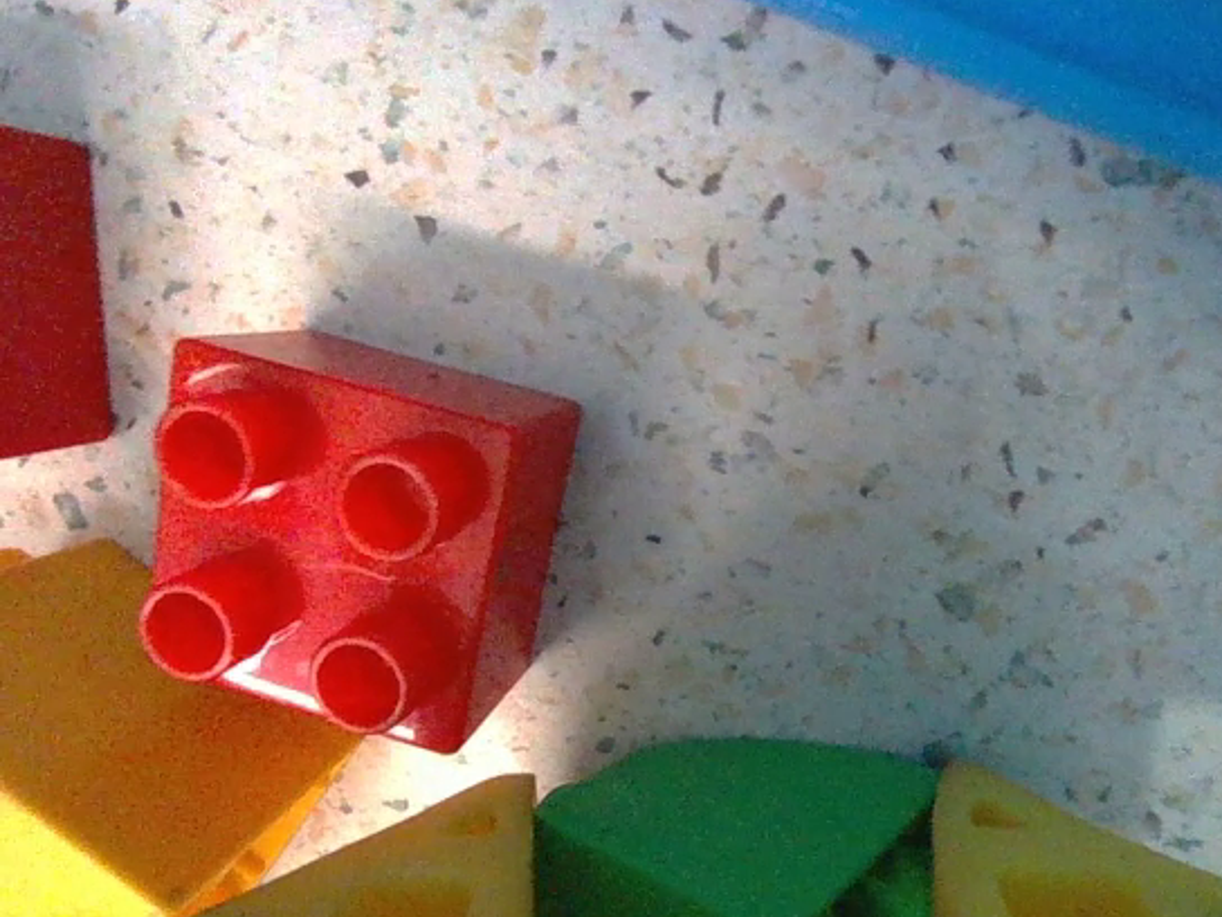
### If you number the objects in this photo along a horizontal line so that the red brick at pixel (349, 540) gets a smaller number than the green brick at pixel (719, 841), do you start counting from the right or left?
Left.

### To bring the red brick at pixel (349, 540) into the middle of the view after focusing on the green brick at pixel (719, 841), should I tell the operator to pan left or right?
Left.

